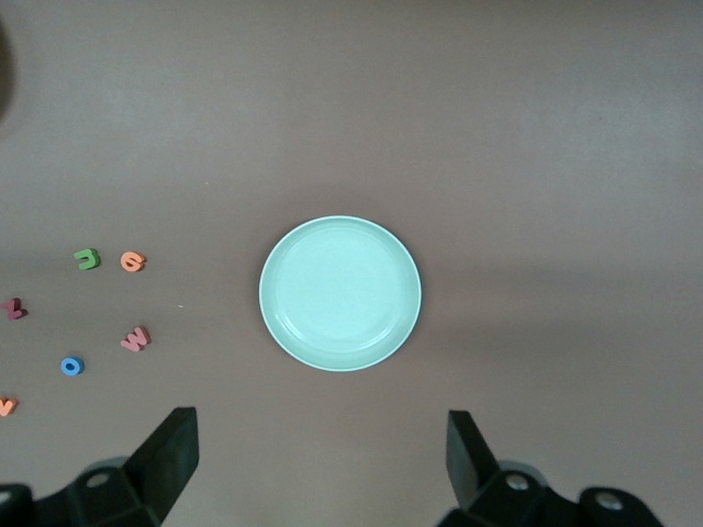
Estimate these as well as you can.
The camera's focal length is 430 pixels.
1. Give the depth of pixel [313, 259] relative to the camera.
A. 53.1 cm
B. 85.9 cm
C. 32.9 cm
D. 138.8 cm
A. 53.1 cm
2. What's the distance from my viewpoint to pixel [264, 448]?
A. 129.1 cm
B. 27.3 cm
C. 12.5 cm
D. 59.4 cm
D. 59.4 cm
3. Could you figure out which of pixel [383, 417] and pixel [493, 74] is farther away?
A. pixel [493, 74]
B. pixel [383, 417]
B. pixel [383, 417]
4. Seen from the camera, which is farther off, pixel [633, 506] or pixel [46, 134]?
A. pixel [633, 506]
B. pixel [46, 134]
B. pixel [46, 134]
